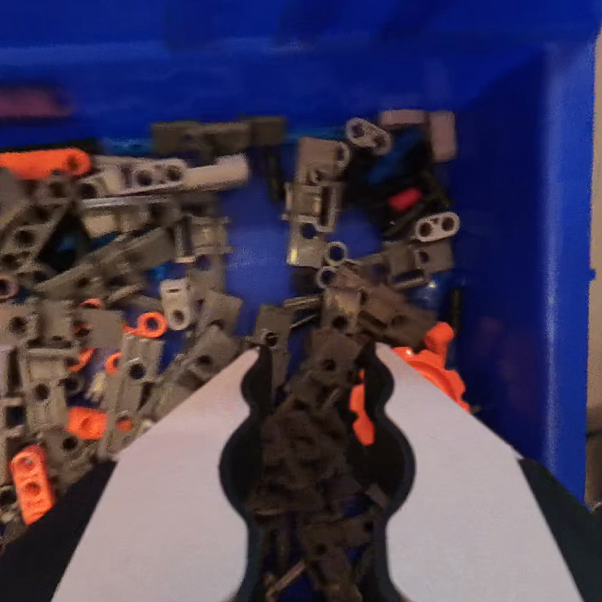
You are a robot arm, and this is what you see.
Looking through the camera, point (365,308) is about 180mm away.
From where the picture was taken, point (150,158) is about 171mm away.
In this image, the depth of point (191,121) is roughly 163mm.
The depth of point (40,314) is 157mm.
